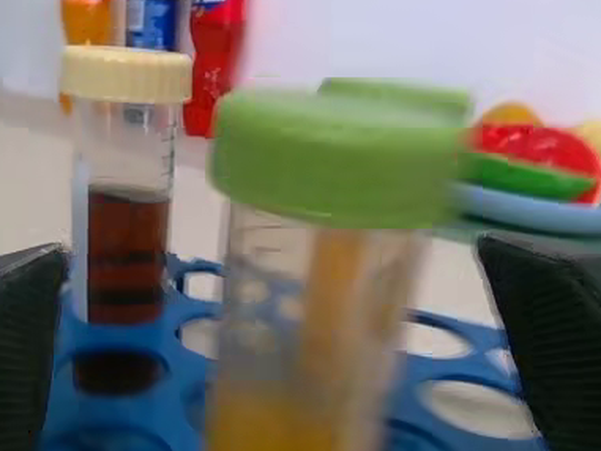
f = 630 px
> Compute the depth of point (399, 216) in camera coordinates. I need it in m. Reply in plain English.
Measured from the camera, point (399, 216) is 0.090m away.
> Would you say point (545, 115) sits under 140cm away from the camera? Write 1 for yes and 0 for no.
1
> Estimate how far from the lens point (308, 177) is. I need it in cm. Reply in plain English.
The z-distance from the camera to point (308, 177) is 8.7cm.
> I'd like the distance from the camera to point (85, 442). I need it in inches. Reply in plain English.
From the lens, point (85, 442) is about 5.6in away.
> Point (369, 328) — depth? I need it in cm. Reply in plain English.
The depth of point (369, 328) is 10.0cm.
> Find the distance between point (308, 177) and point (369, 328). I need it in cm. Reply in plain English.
Straight-line distance, point (308, 177) to point (369, 328): 2.8cm.
